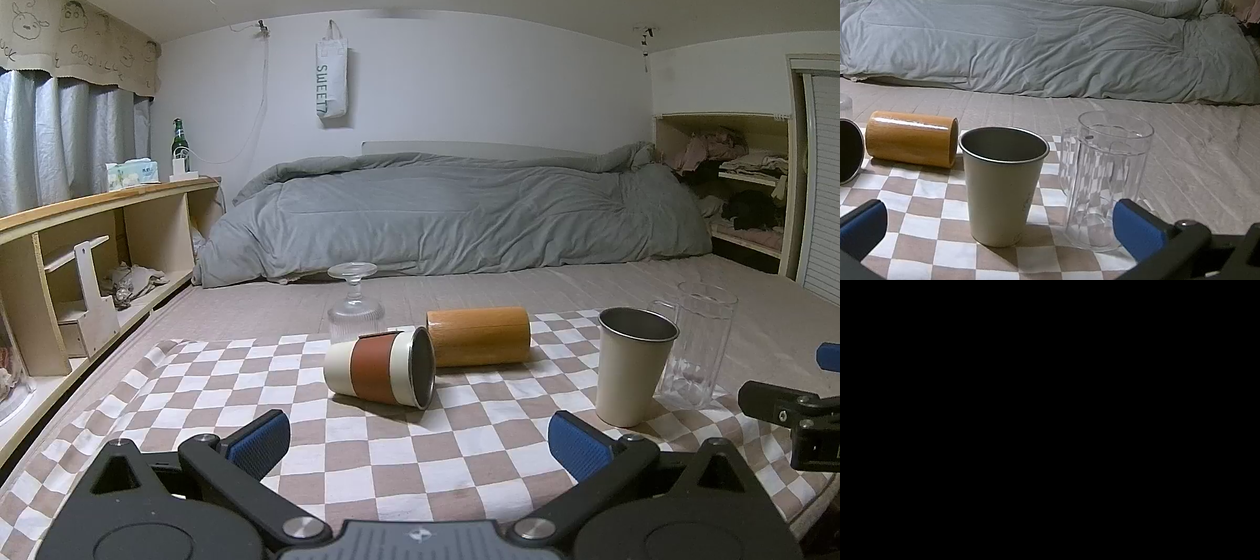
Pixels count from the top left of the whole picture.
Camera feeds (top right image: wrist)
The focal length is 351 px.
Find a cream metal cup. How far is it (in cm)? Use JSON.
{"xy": [1003, 184], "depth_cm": 29.9}
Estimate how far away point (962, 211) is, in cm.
38.7
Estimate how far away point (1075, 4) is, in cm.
138.6
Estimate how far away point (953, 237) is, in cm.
34.0
